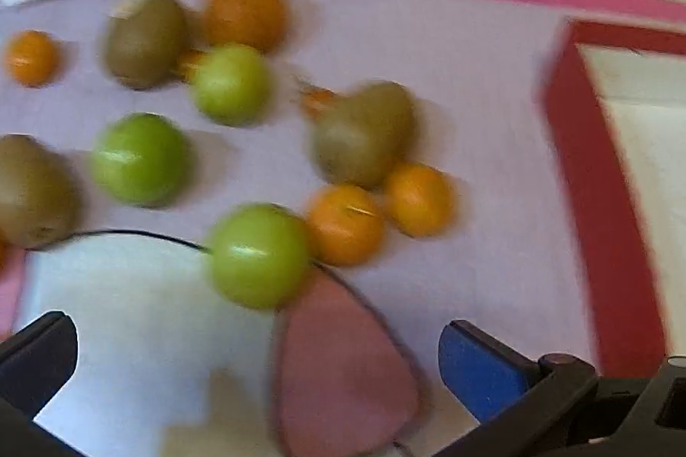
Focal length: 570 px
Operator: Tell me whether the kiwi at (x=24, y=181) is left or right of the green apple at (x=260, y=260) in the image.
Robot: Left
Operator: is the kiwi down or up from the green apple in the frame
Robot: Up
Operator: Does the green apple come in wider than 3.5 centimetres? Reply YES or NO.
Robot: YES
